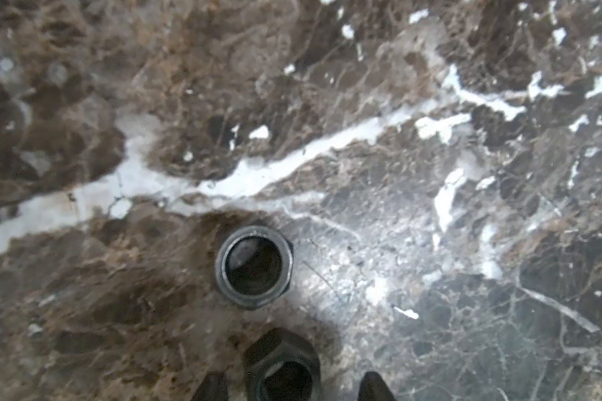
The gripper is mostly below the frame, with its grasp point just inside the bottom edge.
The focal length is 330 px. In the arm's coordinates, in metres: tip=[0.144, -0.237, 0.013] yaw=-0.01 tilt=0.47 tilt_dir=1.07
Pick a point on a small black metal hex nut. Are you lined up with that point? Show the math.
Small black metal hex nut: pixel (283, 385)
Spot straight below the gripper: (288, 396)
Gap right in the picture: about -0.001 m
Gap up in the picture: about 0.001 m
Picture right, in the arm's axes = (cos(yaw), sin(yaw)) = (cos(-0.01), sin(-0.01)) = (1.000, -0.010)
Picture up, in the arm's axes = (-sin(yaw), cos(yaw)) = (0.010, 1.000)
Move = gap right * picture right + gap up * picture up = -0.001 * (1.000, -0.010) + 0.001 * (0.010, 1.000) = (-0.001, 0.001) m
New position = tip + move = (0.144, -0.237) + (-0.001, 0.001) = (0.143, -0.236) m
Length of the move = sqrt((-0.001)^2 + 0.001^2) = 0.001 m
Lined up (within 0.02 m)? 0.001 < 0.02, so yes
